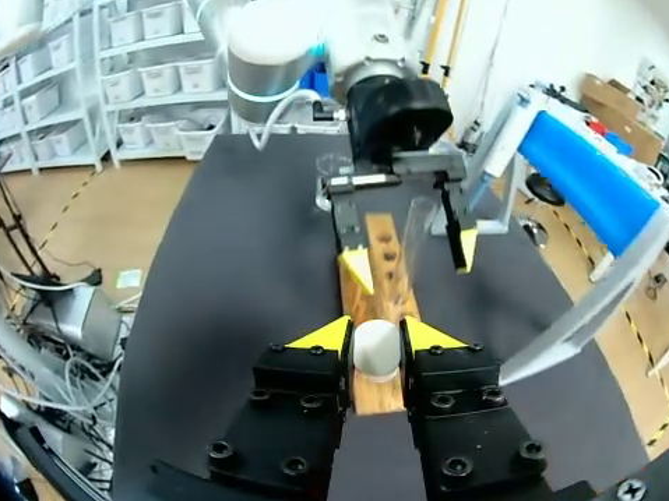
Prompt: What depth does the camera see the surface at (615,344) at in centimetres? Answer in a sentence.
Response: From the viewpoint of this photo, the surface at (615,344) is 104.5 cm away.

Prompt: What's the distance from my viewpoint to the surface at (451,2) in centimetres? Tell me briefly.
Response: The camera depth at the surface at (451,2) is 154.0 cm.

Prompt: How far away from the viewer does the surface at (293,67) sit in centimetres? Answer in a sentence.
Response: The distance from the camera to the surface at (293,67) is 28.6 cm.

